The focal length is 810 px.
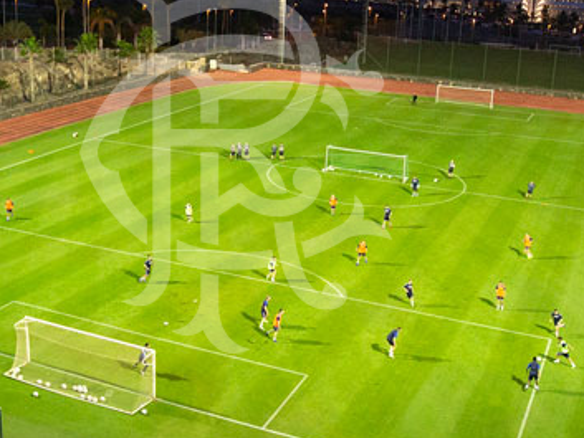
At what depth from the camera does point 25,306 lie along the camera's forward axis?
106ft

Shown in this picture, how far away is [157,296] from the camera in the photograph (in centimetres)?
3365

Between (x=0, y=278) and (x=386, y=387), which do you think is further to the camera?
(x=0, y=278)

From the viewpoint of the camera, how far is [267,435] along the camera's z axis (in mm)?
25406

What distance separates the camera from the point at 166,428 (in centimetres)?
2538

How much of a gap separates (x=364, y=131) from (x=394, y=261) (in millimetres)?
28725

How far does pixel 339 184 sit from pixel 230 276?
16.2 meters

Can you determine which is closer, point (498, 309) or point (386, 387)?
point (386, 387)

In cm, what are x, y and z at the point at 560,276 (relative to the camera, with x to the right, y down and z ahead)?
(1213, 258, 3840)

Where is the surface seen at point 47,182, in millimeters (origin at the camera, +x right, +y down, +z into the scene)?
(-14768, -2200, 47987)

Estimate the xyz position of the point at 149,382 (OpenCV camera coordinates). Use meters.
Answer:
(-4.74, 5.37, 26.93)

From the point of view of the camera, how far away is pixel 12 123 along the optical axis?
62.3 meters

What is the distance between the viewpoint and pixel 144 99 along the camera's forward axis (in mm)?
73818

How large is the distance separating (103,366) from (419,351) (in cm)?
1154

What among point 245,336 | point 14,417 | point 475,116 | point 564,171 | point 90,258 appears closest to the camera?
point 14,417

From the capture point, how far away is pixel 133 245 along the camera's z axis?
3900 centimetres

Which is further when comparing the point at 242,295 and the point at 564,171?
the point at 564,171

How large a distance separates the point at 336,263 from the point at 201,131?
26912mm

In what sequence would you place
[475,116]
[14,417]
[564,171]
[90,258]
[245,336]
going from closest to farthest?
[14,417] → [245,336] → [90,258] → [564,171] → [475,116]

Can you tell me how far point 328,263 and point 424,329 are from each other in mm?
7126

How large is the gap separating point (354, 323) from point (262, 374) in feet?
18.0

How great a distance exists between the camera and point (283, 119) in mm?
68492

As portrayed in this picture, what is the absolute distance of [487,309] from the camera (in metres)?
34.5
